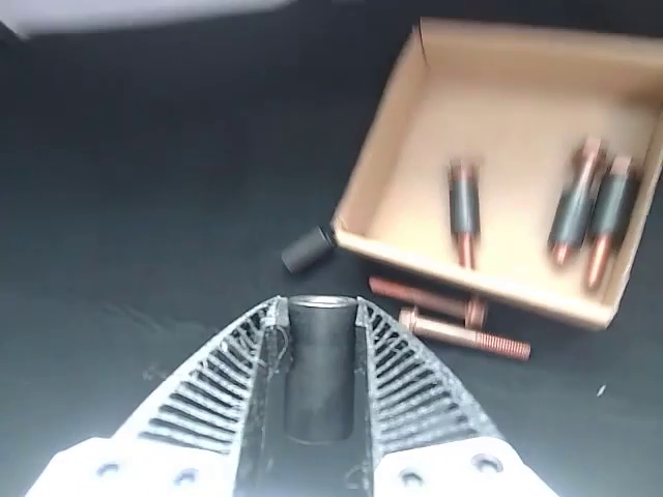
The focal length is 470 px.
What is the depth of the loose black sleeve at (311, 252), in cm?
32.3
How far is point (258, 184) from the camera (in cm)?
36.8
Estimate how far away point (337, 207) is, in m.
0.339
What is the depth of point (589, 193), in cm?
27.2
